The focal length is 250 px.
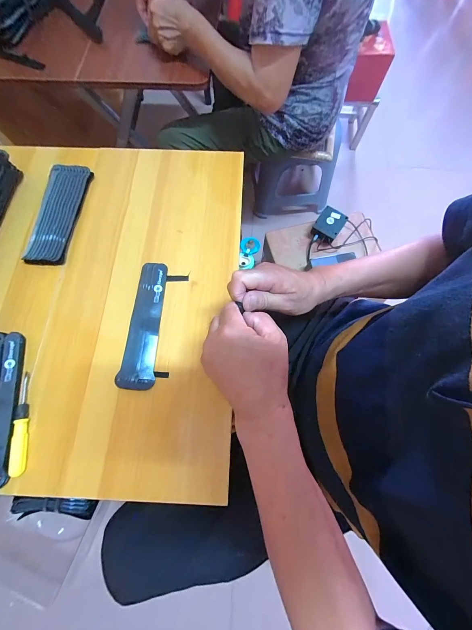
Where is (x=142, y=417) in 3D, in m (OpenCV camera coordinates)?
(-0.128, 0.141, 0.358)

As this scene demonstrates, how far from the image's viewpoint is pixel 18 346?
0.379m

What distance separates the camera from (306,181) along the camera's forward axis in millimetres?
1032

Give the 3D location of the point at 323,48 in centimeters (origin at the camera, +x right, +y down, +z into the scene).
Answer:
(17.4, -52.9, 48.0)

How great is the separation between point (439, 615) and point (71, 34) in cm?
117.9

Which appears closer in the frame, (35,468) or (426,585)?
(426,585)

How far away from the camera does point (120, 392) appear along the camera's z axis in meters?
0.374

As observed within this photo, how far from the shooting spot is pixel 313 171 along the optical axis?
989mm

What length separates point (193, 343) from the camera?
0.398 meters

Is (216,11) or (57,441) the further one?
(216,11)

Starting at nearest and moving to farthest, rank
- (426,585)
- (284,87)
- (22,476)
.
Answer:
(426,585)
(22,476)
(284,87)

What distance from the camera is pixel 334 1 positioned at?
0.408m

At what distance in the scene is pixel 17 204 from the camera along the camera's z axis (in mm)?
546

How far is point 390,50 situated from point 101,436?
1324mm

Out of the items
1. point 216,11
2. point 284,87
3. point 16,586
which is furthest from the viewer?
point 16,586

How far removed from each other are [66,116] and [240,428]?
35.54 inches

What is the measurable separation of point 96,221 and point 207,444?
434 mm

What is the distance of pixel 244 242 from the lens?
2.541 ft

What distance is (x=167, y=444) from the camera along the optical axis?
34.5 centimetres

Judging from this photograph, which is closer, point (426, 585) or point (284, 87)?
point (426, 585)

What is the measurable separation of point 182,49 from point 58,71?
0.392 m

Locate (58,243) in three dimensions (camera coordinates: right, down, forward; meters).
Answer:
(-0.300, -0.121, 0.433)

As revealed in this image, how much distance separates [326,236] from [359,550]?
64.8 centimetres
